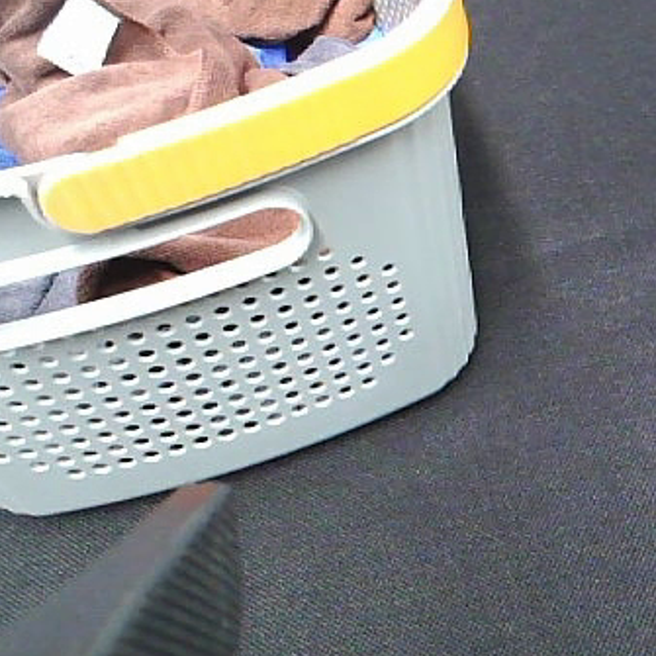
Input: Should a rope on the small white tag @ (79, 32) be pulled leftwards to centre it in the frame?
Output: no
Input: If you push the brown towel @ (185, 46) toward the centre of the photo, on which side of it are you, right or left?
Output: left
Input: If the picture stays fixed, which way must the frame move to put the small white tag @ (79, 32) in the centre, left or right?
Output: left
